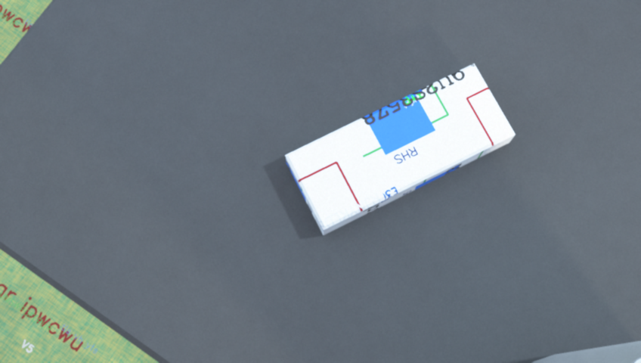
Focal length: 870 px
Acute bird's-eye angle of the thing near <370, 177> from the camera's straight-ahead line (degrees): 64
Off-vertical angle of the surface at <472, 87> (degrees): 90
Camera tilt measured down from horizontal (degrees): 77
